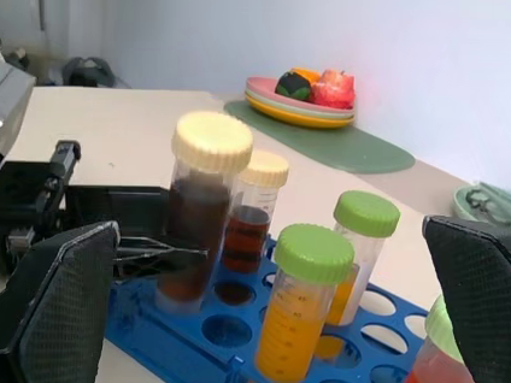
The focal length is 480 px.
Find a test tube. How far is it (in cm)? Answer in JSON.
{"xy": [211, 141], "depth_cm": 20.7}
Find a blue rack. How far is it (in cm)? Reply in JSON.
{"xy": [201, 352], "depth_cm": 24.4}
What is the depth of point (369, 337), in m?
0.295
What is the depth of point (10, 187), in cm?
22.1
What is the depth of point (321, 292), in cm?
20.2
